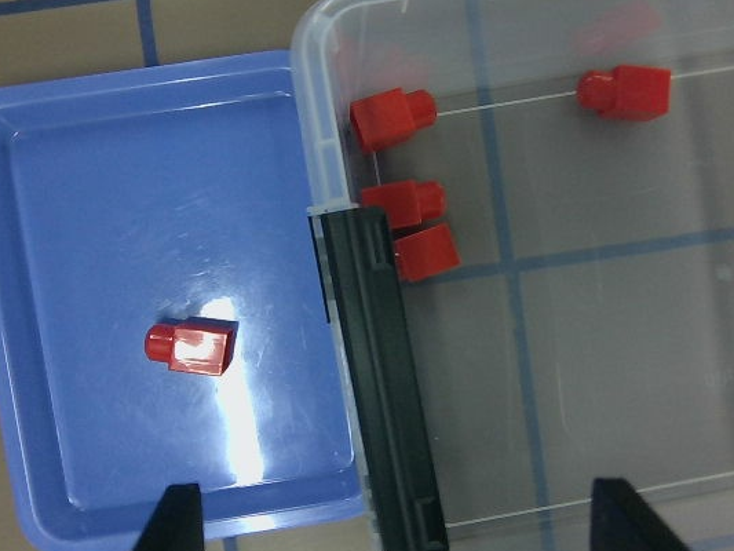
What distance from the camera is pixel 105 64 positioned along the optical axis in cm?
45.2

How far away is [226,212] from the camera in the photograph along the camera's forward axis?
46.4 cm

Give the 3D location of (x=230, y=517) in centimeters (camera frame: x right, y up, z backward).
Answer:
(-9.7, -17.1, -45.1)

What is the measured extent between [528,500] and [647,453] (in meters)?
0.099

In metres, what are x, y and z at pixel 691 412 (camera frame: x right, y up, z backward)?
(0.248, -0.105, -0.496)

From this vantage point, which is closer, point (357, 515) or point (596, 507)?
point (596, 507)

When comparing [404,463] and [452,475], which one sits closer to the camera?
[404,463]

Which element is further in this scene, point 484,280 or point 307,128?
point 484,280

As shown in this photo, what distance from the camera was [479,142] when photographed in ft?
1.543

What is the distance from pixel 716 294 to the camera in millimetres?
492

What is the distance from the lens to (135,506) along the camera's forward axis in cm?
46.9

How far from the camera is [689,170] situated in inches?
19.04

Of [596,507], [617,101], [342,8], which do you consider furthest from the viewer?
[617,101]

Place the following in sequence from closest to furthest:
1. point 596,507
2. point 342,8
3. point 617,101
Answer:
point 596,507 < point 342,8 < point 617,101

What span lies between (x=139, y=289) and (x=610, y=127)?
1.210 ft

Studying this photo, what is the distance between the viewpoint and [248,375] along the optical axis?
47.3 centimetres

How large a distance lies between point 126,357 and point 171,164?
146 millimetres

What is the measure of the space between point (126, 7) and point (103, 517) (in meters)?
0.371

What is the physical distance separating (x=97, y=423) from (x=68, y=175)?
0.184 m

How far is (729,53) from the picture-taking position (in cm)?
47.4

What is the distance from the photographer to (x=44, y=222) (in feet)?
1.494

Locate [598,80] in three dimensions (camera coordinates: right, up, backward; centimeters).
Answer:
(16.5, 13.9, -45.6)

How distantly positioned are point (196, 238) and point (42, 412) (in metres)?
0.166
